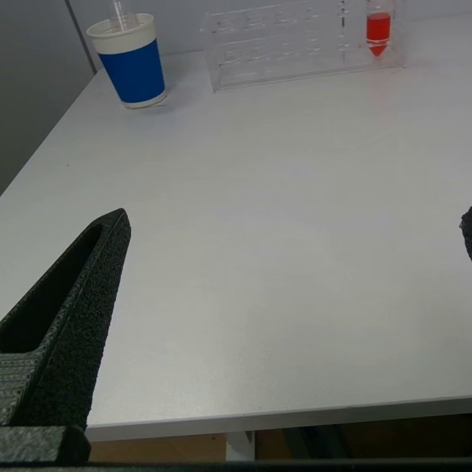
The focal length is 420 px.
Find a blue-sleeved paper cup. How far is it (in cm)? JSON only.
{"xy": [127, 48], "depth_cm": 48.1}
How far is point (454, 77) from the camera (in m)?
0.478
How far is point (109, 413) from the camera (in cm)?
23.0
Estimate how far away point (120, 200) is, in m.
0.384
